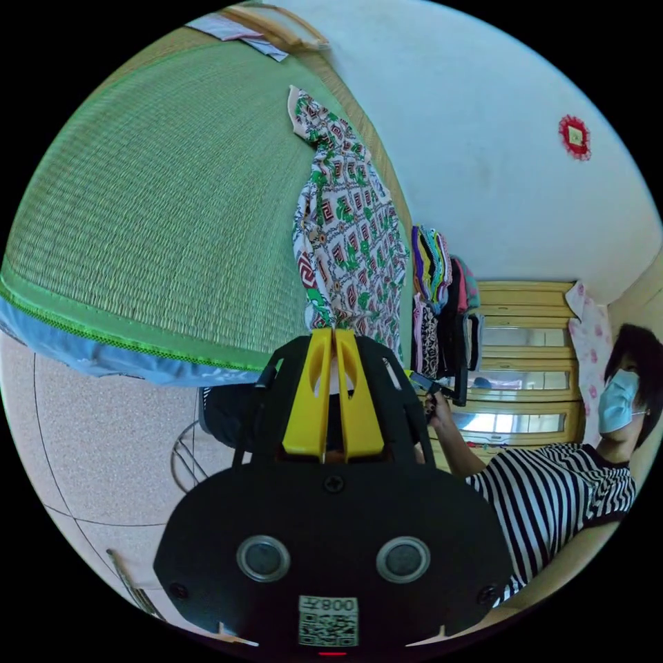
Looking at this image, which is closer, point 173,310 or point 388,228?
point 173,310

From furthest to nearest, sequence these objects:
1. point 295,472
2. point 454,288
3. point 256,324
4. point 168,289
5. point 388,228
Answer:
point 454,288 > point 388,228 > point 256,324 > point 168,289 > point 295,472

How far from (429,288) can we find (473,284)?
58.7 centimetres

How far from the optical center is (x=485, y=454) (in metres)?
1.388

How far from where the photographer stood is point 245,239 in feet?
0.698

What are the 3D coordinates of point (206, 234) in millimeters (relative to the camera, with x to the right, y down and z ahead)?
(-144, -116, 169)

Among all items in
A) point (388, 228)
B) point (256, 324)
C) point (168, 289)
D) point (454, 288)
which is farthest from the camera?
point (454, 288)

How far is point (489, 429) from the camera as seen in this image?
146.9 cm

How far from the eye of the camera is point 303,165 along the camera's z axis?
0.970 ft

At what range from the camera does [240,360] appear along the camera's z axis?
0.211 metres

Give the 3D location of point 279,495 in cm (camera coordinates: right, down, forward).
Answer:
(-1.6, 4.5, 4.4)

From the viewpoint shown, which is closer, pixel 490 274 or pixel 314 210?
pixel 314 210

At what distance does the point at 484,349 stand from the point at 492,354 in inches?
4.23

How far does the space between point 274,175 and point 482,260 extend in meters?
2.047

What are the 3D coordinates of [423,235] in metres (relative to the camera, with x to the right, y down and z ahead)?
(0.627, -0.740, 1.198)

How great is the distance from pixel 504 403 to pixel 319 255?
2206 mm

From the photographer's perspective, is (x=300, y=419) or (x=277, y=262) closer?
(x=300, y=419)

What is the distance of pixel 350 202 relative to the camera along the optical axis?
1.508 feet

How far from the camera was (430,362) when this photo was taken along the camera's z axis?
1.131 m

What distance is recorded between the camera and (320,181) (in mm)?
319

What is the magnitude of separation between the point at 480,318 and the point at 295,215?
170.2 centimetres

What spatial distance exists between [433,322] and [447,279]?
335mm

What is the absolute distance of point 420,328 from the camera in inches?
44.95
